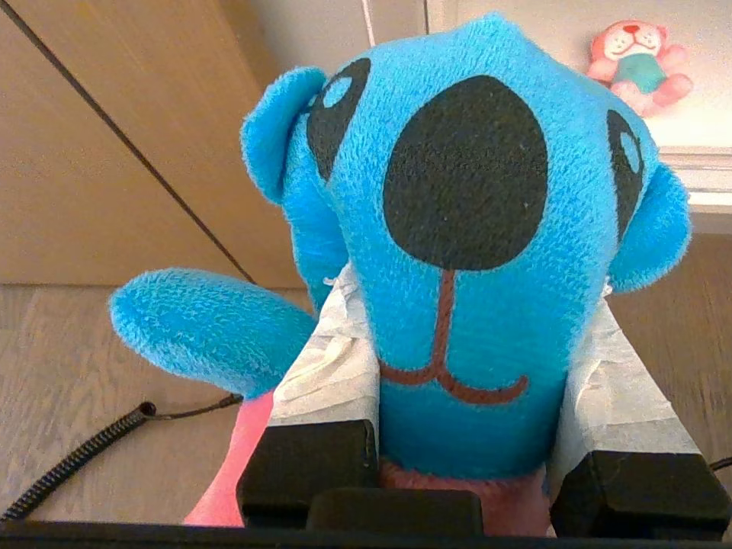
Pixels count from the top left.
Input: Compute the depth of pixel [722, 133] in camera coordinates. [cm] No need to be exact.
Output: Roughly 70 cm from the viewpoint.
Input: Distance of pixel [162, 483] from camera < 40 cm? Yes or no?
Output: no
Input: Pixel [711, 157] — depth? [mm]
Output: I'd estimate 695 mm.
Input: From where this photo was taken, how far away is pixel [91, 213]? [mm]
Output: Approximately 634 mm.
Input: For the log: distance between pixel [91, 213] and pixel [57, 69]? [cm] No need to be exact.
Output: I'd say 24 cm.
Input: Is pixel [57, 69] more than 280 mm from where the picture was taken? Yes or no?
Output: yes
